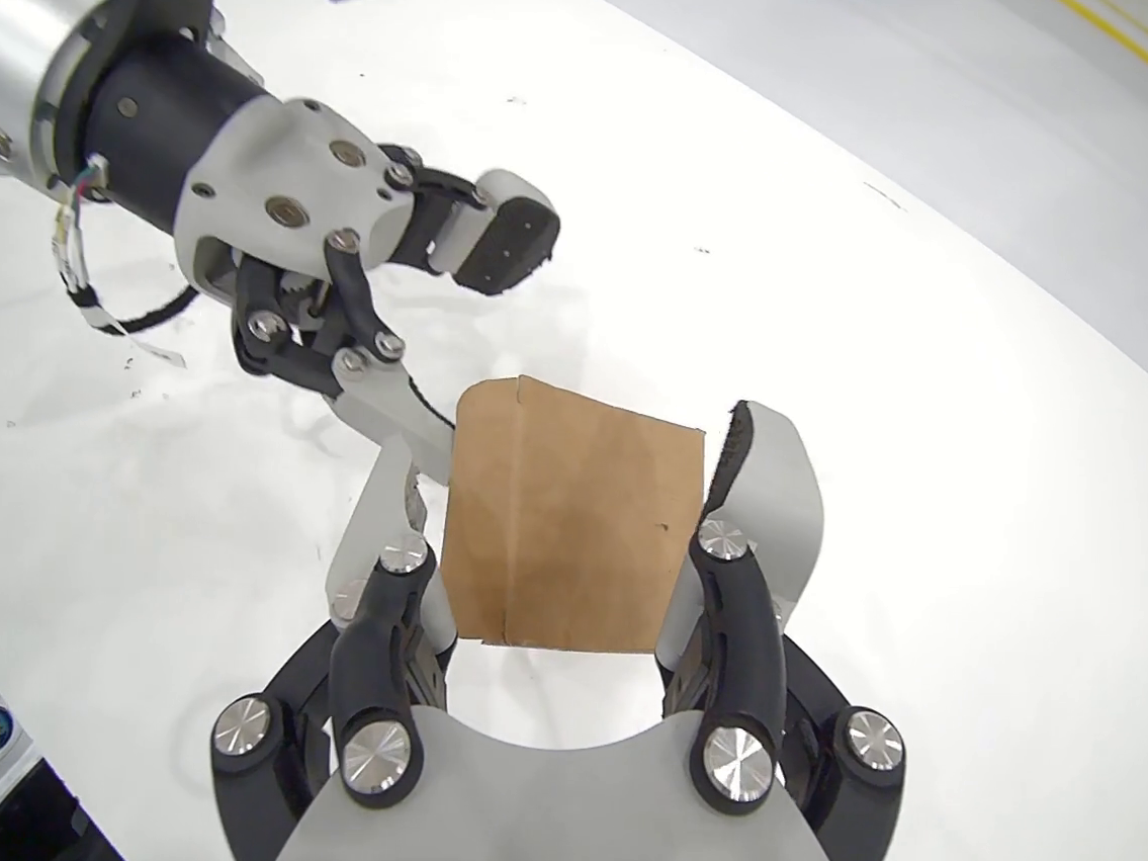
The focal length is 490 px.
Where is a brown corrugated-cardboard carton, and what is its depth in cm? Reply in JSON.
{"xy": [577, 502], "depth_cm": 15.7}
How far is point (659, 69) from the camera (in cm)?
36.1
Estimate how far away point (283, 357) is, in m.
0.141
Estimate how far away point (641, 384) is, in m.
0.284
